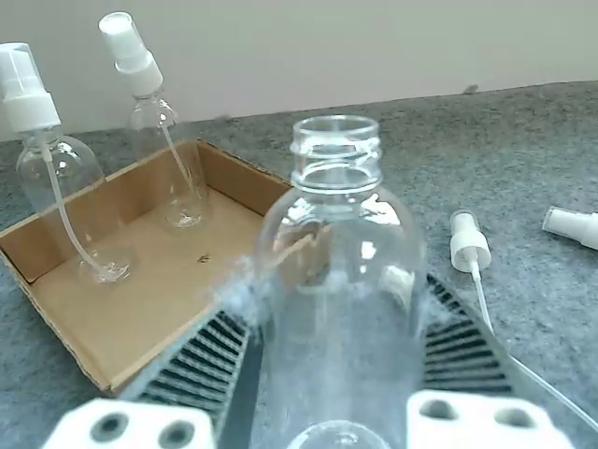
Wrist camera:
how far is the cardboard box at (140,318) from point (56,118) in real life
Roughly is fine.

122mm

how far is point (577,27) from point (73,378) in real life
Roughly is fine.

527mm

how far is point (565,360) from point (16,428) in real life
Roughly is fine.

283mm

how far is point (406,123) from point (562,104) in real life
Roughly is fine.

154mm

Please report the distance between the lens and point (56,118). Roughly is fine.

222mm

